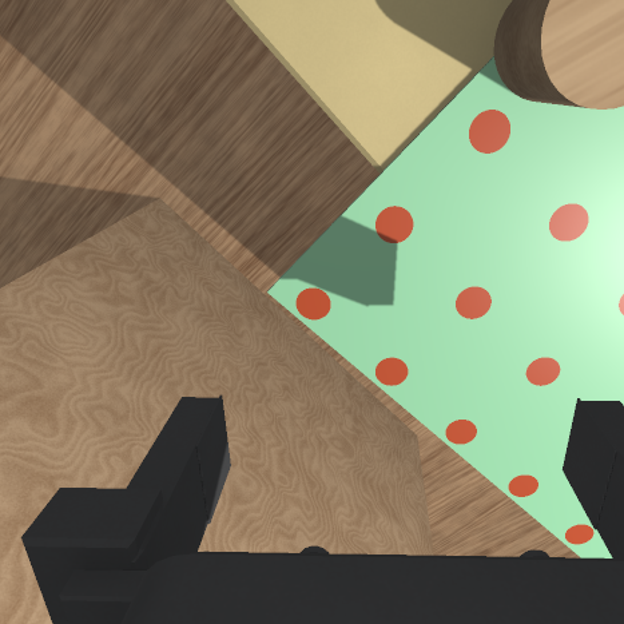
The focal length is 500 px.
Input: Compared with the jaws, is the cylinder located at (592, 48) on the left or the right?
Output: Right for the cylinder located at (592, 48).
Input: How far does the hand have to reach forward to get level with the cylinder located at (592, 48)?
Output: 1.7cm along the approach axis.
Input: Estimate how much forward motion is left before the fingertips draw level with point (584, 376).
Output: Approx. 6.8cm.
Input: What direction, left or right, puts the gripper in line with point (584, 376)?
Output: It's right for point (584, 376).
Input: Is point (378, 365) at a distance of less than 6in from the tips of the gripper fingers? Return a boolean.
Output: true
